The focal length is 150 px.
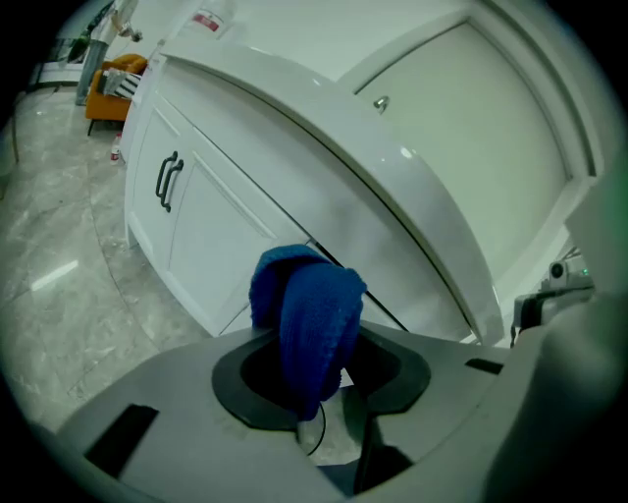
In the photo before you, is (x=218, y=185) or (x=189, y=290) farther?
(x=189, y=290)

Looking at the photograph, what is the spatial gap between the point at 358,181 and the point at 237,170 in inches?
6.55

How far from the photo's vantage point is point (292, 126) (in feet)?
0.48

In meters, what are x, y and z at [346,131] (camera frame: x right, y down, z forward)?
(0.027, -0.106, 0.108)

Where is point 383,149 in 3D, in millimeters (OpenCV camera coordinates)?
(58, -87, 107)

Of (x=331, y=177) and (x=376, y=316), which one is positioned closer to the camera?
(x=331, y=177)

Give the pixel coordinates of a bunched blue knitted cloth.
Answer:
[308, 309]

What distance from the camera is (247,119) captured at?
152mm

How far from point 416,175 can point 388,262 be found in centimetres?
11.2

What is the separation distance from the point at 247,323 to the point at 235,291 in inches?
3.50

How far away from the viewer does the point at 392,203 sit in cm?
13.3

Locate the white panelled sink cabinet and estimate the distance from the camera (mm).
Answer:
(211, 231), 228 mm

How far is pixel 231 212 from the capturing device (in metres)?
0.21

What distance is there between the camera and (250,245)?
218 millimetres

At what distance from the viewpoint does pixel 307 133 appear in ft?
0.48

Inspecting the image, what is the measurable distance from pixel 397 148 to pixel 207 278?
0.39 meters

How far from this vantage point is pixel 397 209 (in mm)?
134

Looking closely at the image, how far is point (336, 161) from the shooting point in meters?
0.15

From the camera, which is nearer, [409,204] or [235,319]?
[409,204]
